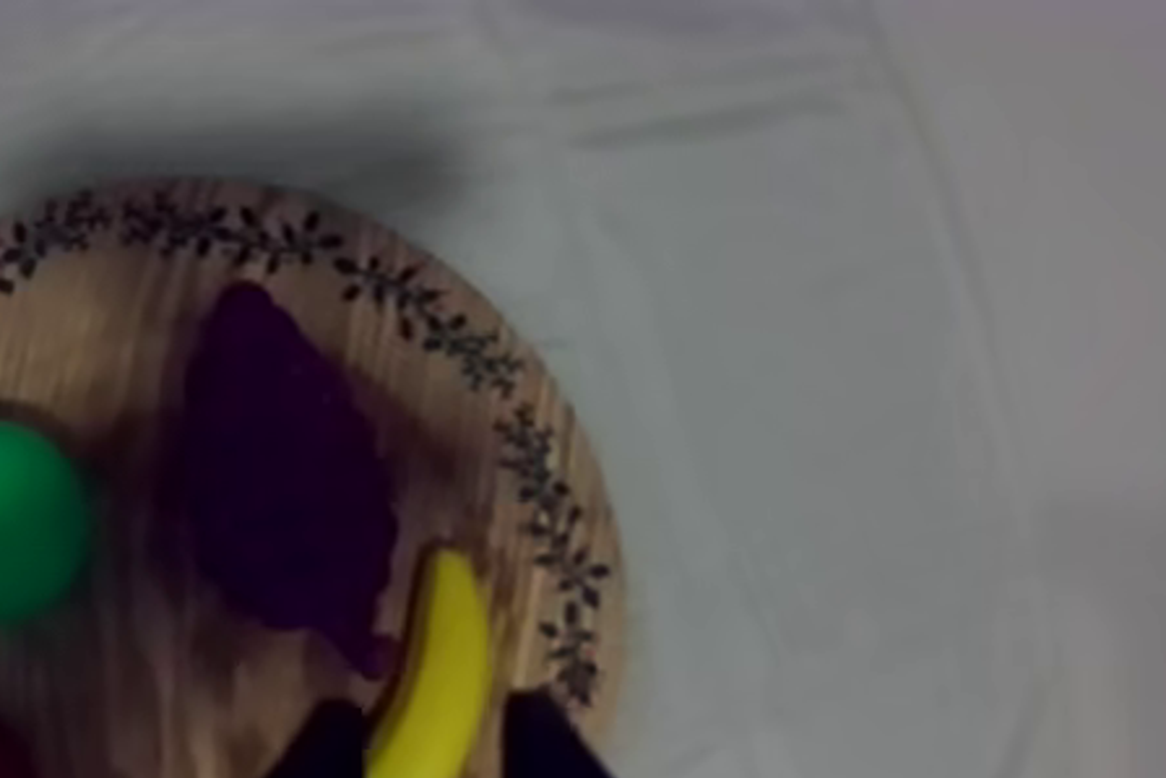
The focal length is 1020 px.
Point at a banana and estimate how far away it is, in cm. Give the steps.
Location: (446, 638)
Endpoints: (388, 705), (478, 732)
Apparent span = √((478 - 388)² + (732 - 705)²) = 94 px
True span ≈ 3.0 cm
Distance = focal length · true span / apparent span = 1020 · 3.0 / 94 = 32.6 cm
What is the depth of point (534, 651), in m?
0.356
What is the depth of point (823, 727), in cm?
40.3
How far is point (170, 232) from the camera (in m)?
0.321
